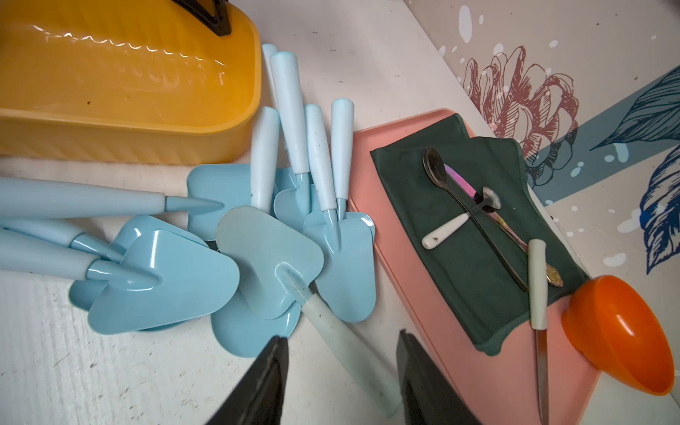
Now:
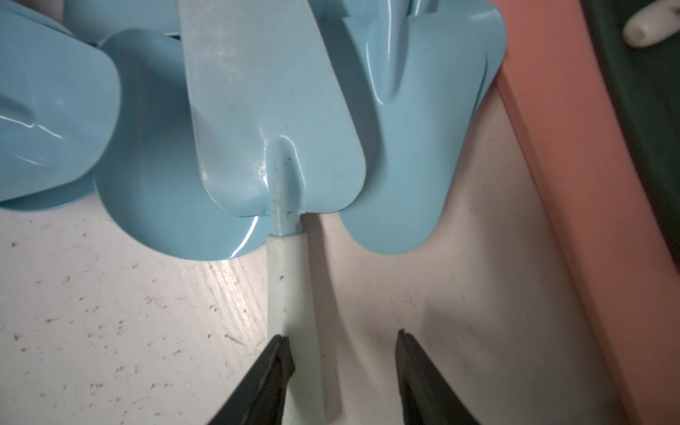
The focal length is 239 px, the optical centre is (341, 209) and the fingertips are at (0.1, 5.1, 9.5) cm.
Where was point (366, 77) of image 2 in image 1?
[325, 246]
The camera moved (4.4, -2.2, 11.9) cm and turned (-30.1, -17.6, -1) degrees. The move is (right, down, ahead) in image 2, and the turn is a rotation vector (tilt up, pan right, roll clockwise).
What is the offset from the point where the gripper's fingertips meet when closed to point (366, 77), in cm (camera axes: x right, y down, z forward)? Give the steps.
Match in image 1: (325, 246)
Lens distortion: small, but non-square pixels can throw off triangulation
Depth by eye: about 10.0 cm
Right of the camera: about 1.0 cm
Down from the camera: about -5.2 cm
Offset = (right, down, depth) - fingertips = (1.0, -5.2, 10.0) - (0.1, 5.1, 9.5) = (0.9, -10.3, 0.5) cm
Between the fingers? no
